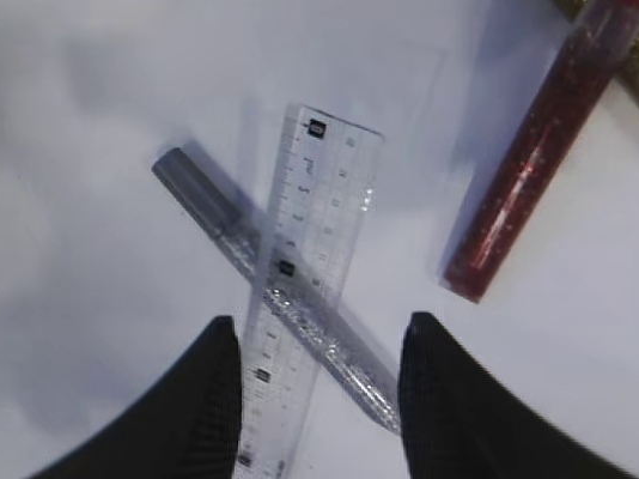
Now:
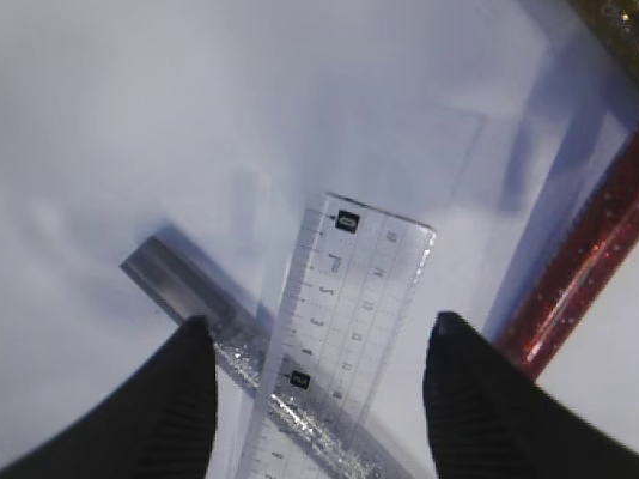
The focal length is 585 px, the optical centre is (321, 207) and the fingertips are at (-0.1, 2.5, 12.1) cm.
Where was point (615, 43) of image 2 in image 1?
out of view
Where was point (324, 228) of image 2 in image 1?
[299, 135]
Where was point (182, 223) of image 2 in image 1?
[197, 132]
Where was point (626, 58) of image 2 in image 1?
out of view
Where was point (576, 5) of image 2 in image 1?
out of view
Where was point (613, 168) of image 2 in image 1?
[541, 91]
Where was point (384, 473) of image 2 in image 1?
[361, 361]
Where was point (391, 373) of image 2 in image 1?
[359, 266]
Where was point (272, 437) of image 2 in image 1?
[267, 319]
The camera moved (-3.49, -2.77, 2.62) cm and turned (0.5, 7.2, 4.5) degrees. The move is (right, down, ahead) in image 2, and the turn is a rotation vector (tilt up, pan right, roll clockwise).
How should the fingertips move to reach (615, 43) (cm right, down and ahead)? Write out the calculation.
Match in image 1: out of view, so can't triangulate
Depth ≈ 13.1 cm
Right of the camera = (x - centre x) × depth / focal length = (615 - 321) × 13.1 / 585 = 6.6 cm
Down from the camera = (y - centre y) × depth / focal length = (43 - 207) × 13.1 / 585 = -3.7 cm
Offset = (right, down, depth) - fingertips = (6.6, -3.7, 13.1) - (-0.1, 2.5, 12.1) = (6.7, -6.2, 1.0) cm
Between the fingers? no
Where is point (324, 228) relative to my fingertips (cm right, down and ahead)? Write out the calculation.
Match in image 1: (299, 135)
Lens distortion: small
Corrected for the turn = (299, 135) rotated by (-0.5, -7.2, -4.5) degrees = (219, 144)
Disparity in x = 219 - 324 = -105 px
Pixels from centre = 219 - 321 = -102 px
Depth = (focal length × move right - pixels from centre × move ahead) / disparity = (585 × (-3.49) - (-102) × 2.62) / (-105) = (-2041.65 - (-267.24)) / (-105) = -1774.41 / (-105) = 16.9 cm
Right of the camera = (x - centre x) × depth / focal length = (324 - 321) × 16.9 / 585 = 0.1 cm
Down from the camera = (y - centre y) × depth / focal length = (228 - 207) × 16.9 / 585 = 0.6 cm
Offset = (right, down, depth) - fingertips = (0.1, 0.6, 16.9) - (-0.1, 2.5, 12.1) = (0.2, -1.9, 4.8) cm
Between the fingers? no
